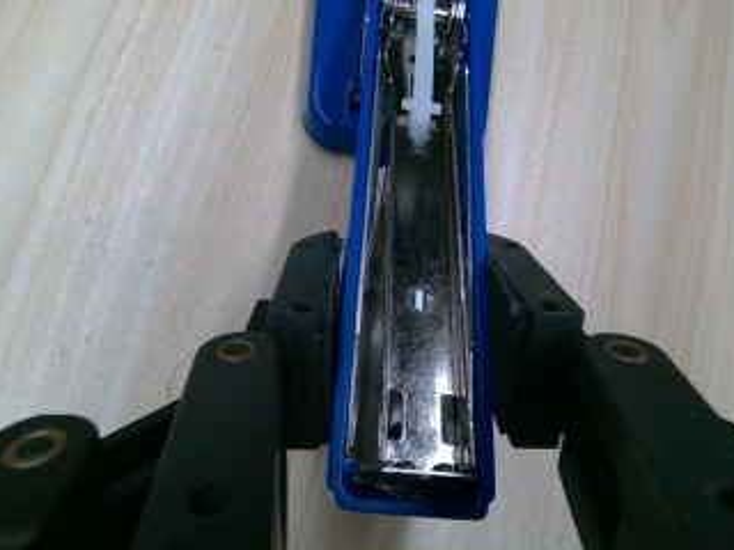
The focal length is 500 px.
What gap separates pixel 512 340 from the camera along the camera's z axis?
7.7cm

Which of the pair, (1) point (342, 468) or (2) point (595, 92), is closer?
(1) point (342, 468)

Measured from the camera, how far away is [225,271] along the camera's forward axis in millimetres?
125

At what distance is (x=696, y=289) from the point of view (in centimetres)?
14.2

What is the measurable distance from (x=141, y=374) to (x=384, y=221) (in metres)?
0.070

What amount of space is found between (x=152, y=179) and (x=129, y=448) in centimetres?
8.1

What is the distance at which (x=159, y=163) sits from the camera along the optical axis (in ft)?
0.424

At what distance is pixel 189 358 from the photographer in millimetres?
119

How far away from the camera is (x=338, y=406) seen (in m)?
0.080

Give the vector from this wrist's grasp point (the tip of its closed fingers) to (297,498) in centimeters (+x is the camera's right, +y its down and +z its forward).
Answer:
(-2.6, 4.9, 0.2)

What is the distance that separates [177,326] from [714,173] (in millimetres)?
163

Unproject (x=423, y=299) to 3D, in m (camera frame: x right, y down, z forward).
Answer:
(0.010, 0.004, 0.087)

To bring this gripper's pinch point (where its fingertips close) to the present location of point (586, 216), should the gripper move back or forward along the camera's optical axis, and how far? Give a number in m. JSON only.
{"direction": "forward", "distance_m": 0.031}

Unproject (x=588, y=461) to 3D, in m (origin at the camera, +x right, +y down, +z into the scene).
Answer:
(0.032, 0.027, 0.071)

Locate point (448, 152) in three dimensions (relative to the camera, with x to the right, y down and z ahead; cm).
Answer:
(1.6, -2.4, 9.7)

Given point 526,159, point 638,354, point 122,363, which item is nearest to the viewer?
point 638,354

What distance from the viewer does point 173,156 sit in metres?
0.130

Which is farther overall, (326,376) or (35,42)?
(35,42)

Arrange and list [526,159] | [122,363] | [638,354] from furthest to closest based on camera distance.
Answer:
[526,159], [122,363], [638,354]

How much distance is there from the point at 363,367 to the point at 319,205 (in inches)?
2.41

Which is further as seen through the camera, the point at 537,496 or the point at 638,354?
the point at 537,496

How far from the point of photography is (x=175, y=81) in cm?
13.5

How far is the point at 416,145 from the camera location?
0.097m

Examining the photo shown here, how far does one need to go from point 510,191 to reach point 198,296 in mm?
89

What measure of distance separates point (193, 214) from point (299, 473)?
6.9 cm

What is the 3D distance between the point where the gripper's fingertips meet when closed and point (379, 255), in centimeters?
2.4

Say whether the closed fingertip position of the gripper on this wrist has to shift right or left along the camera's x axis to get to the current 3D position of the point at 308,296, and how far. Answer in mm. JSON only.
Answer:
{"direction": "left", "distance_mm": 20}
